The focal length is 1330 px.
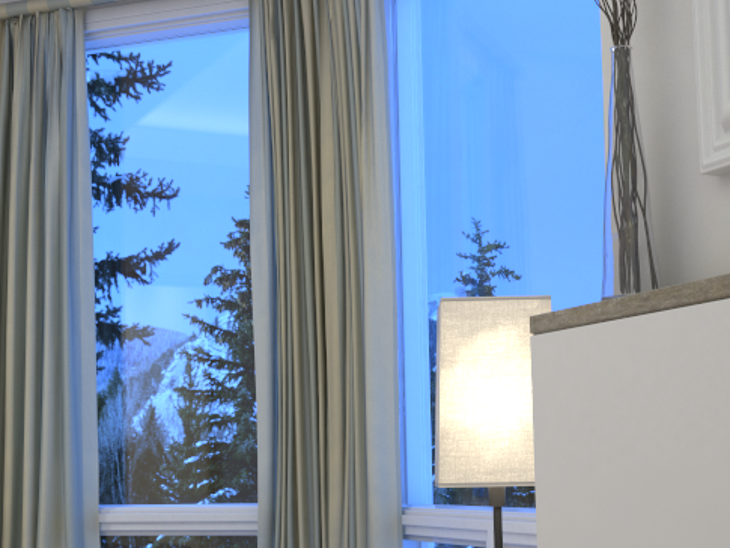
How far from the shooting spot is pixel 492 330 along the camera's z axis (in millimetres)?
2244

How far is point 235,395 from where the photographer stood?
3.96 m

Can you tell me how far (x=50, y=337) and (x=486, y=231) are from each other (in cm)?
151

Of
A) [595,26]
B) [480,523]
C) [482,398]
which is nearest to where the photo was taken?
[482,398]

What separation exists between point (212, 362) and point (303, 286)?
40 centimetres

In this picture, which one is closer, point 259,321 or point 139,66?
point 259,321

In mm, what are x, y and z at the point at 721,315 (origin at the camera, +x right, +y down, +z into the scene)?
(411, 48, 1536)

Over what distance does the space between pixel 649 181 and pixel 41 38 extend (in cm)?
281

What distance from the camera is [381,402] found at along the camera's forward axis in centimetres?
345

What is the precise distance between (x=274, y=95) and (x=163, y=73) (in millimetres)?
475

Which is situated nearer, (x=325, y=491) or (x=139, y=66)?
(x=325, y=491)

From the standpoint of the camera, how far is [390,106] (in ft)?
12.3

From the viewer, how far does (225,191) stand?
406 cm

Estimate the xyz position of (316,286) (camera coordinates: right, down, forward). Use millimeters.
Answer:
(-137, 37, 3794)

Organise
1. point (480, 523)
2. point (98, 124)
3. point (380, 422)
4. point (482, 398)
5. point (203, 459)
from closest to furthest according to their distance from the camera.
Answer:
point (482, 398)
point (480, 523)
point (380, 422)
point (203, 459)
point (98, 124)

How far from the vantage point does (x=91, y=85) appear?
4.28 m

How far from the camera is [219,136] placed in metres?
4.10

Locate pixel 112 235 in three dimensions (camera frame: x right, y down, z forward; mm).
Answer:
(-792, -119, 4178)

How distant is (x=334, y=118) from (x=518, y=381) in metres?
1.69

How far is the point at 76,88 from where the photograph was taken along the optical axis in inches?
163

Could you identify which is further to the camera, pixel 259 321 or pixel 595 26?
pixel 259 321

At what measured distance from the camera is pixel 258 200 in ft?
12.7

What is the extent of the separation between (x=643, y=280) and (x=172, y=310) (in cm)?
252
